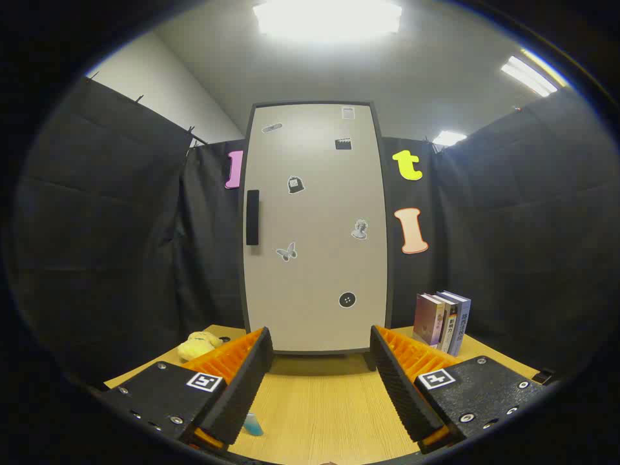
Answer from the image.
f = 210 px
1. For my depth test, please say which of the point at [400, 100] and the point at [462, 281] is the farther object. Tell me briefly.
The point at [400, 100], I'd say.
2. What's the depth of the point at [487, 315] in this frame? (in feet) No need to be exact. Tell me briefly.
Close to 2 ft.
3. Need the farther of the point at [334, 89] and the point at [199, 271] from the camera. Tell me briefly.
Looks like the point at [334, 89].
4. Q: distance between the point at [462, 281] and the point at [197, 101]? (in feet) No need to be exact. Tell me briefly.
The distance is about 9 ft.
